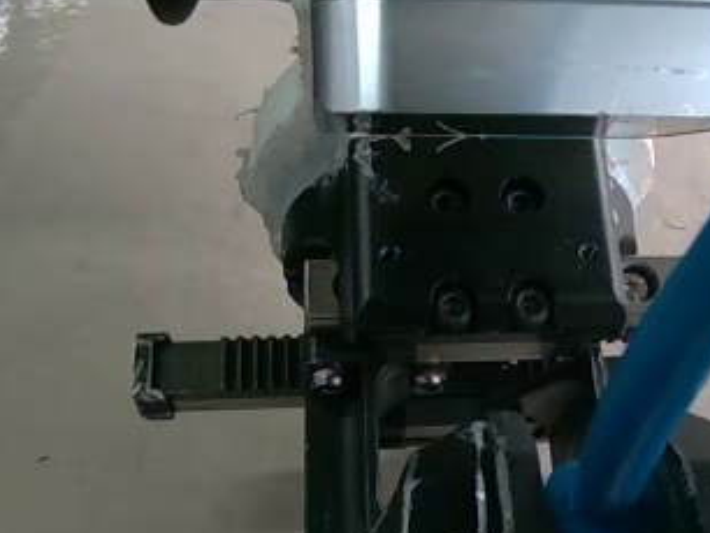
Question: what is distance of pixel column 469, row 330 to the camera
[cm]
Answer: 10.6 cm

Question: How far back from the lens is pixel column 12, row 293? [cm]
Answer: 21.6 cm

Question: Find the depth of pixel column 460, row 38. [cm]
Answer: 8.4 cm

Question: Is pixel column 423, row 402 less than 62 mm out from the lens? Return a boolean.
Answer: False

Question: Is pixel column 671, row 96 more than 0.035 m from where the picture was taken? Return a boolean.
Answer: True

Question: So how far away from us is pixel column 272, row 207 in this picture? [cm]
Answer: 14.5 cm

